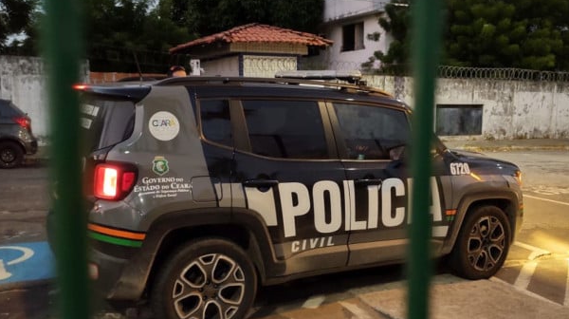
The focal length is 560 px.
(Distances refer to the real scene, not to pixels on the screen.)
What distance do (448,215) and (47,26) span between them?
14.3 ft

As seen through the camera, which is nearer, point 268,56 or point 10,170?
point 10,170

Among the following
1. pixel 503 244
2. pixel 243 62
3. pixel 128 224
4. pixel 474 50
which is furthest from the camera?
pixel 474 50

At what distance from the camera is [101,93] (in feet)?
12.7

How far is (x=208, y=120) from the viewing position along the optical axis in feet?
13.0

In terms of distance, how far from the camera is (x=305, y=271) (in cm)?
424

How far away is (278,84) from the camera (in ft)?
14.5

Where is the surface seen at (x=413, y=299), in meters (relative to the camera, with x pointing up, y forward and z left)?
(-0.25, 1.01, -0.24)

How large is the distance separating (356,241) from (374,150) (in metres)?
0.77

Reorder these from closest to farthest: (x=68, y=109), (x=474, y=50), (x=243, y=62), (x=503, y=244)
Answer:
1. (x=68, y=109)
2. (x=503, y=244)
3. (x=243, y=62)
4. (x=474, y=50)

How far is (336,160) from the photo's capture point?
4.36 meters

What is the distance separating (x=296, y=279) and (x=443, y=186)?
1.46m

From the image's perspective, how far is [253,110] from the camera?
13.7 ft

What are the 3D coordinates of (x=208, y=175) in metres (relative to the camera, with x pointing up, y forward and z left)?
(-0.11, 3.81, 0.51)

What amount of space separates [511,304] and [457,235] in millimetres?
771

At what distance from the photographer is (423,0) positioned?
0.95 metres

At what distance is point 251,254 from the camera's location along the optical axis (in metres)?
4.02

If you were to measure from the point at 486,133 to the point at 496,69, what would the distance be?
90.9 inches

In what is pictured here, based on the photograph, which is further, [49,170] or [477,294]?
[477,294]

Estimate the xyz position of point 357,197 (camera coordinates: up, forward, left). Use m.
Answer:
(-0.30, 4.35, -0.57)

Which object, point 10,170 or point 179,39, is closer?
point 10,170

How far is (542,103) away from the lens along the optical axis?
2143 centimetres

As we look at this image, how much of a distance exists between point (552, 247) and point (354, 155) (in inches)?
138
